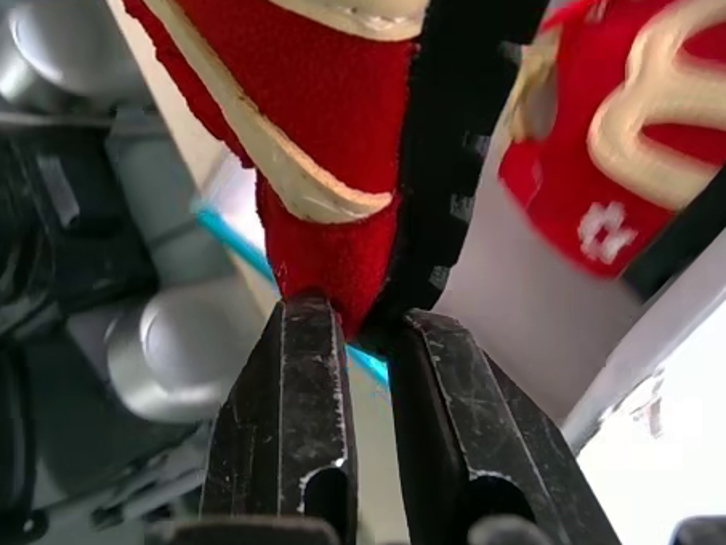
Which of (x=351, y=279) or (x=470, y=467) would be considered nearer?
(x=470, y=467)

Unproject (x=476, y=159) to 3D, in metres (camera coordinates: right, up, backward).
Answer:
(0.014, 0.014, -0.079)

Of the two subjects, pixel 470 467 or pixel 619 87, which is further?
pixel 619 87

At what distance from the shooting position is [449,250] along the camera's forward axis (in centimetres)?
8.9

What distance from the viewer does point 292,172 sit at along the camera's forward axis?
0.254ft

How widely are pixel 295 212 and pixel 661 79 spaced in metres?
0.13

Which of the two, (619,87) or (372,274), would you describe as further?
(619,87)

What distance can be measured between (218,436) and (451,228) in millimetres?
40

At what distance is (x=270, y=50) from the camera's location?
7.2 cm

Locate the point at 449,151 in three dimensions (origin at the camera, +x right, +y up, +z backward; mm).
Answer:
(10, 15, -78)

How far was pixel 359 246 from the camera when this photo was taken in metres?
0.08

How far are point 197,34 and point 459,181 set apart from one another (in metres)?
0.04

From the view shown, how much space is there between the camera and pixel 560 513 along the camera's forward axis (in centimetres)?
6.3

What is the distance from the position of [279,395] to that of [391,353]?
3.2cm

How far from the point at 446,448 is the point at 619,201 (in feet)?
0.47

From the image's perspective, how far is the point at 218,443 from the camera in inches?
2.76

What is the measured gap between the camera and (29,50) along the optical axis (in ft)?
1.32

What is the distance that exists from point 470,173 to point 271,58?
0.03 meters

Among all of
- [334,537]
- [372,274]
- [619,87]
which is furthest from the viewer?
[619,87]

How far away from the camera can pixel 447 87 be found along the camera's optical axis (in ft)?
0.24

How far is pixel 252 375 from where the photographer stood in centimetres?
7.7

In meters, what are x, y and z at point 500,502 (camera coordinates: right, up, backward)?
(0.014, -0.023, -0.064)

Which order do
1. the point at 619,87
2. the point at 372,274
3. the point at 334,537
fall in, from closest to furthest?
the point at 334,537 < the point at 372,274 < the point at 619,87
